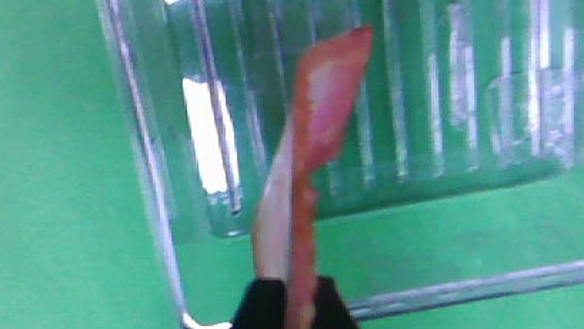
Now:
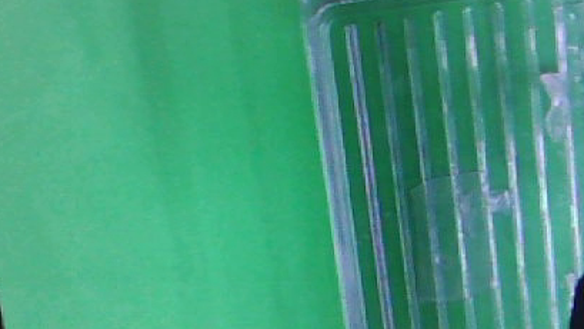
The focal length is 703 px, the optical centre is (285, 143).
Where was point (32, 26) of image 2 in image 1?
out of view
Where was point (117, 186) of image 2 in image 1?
out of view
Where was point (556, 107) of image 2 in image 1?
out of view
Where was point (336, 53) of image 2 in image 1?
out of view
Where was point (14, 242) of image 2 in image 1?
out of view
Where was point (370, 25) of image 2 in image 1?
out of view
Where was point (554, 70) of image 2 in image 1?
out of view
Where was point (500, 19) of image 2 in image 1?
out of view
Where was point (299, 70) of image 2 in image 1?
out of view
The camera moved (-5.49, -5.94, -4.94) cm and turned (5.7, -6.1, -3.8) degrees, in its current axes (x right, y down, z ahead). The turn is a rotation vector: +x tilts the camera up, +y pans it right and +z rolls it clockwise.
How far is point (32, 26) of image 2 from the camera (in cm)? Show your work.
In image 1: out of view, so can't triangulate
Depth ≈ 26.8 cm
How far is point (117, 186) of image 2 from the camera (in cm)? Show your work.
In image 1: out of view, so can't triangulate
Depth ≈ 27.8 cm
